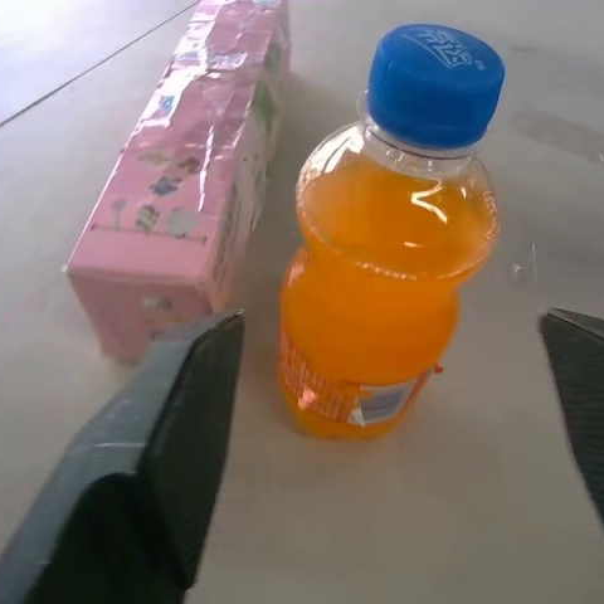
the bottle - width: 4.9 centimeters.
